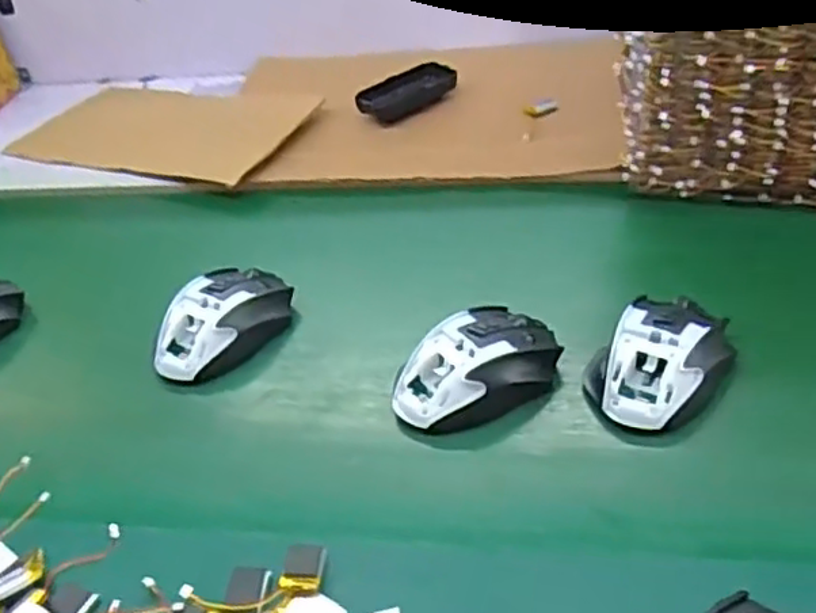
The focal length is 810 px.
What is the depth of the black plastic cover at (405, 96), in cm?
87.7
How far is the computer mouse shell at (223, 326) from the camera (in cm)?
59.8
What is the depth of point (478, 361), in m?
0.508
